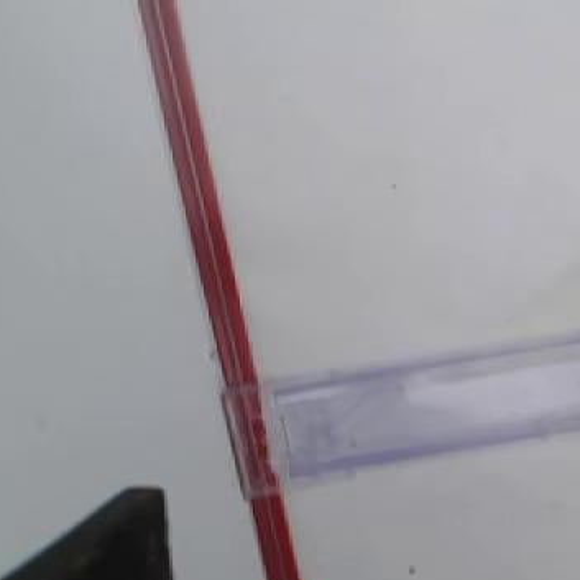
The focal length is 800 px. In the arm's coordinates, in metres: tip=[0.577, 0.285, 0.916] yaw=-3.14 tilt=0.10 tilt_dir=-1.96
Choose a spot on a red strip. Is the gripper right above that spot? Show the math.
Red strip: at (170, 58)
Where the gripper would land: (367, 317)
Gap right in the picture ≈ -0.057 m
Gap up in the picture ≈ 0.078 m
Picture right, in the arm's axes = (cos(yaw), sin(yaw)) = (cos(-3.14), sin(-3.14)) = (-1.000, -0.002)
Picture up, in the arm's axes = (-sin(yaw), cos(yaw)) = (0.002, -1.000)
Move = gap right × picture right + gap up × picture up = -0.057 × (-1.000, -0.002) + 0.078 × (0.002, -1.000) = (0.057, -0.078) m
Target = tip + move = (0.577, 0.285) + (0.057, -0.078) = (0.634, 0.207) m
Length of the move = √(0.057² + (-0.078)²) = 0.097 m
Lined up (within 0.02 m)? 0.097 ≥ 0.02, so no
